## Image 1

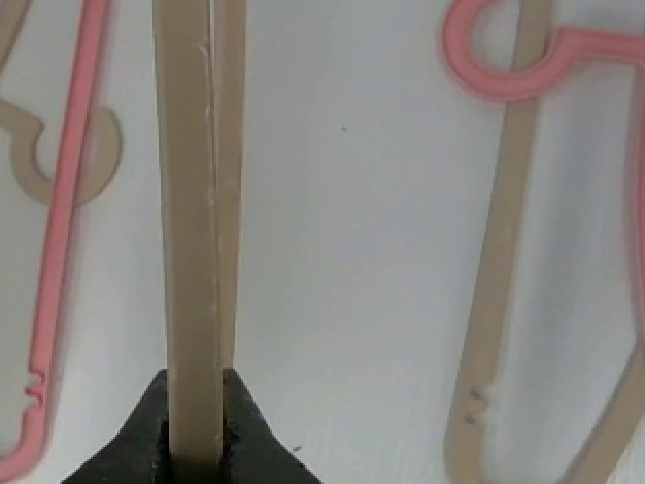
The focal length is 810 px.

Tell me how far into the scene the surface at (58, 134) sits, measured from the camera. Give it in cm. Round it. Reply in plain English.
Close to 53 cm.
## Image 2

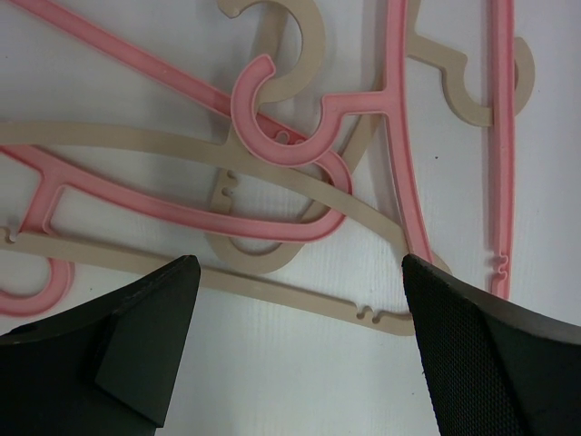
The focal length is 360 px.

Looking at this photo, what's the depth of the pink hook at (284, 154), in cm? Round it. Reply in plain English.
It's roughly 25 cm from the lens.
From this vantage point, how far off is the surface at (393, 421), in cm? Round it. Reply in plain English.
Depth: 33 cm.
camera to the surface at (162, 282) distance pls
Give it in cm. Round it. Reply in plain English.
I'd estimate 11 cm.
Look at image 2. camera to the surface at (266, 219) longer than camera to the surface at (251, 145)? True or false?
true
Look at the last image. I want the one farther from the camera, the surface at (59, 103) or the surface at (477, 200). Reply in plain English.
I'd go with the surface at (477, 200).
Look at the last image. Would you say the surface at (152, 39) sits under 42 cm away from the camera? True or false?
true
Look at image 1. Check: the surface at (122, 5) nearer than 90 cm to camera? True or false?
true
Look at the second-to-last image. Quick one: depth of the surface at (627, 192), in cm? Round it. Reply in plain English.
Depth: 48 cm.
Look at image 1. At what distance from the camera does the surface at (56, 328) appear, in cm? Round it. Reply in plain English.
The surface at (56, 328) sits about 51 cm away.
